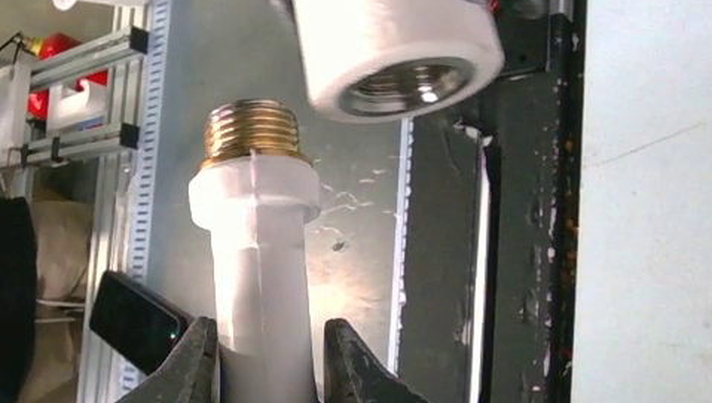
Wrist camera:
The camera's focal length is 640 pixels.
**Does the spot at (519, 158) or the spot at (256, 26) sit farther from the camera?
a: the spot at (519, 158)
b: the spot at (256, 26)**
b

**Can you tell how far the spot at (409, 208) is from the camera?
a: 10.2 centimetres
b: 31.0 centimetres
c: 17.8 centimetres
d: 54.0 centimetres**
d

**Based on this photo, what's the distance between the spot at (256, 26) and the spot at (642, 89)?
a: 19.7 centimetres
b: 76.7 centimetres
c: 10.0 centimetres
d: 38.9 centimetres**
d

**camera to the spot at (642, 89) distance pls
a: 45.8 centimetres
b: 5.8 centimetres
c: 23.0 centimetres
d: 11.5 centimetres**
a

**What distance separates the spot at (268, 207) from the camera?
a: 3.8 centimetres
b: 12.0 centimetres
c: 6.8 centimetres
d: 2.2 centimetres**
b

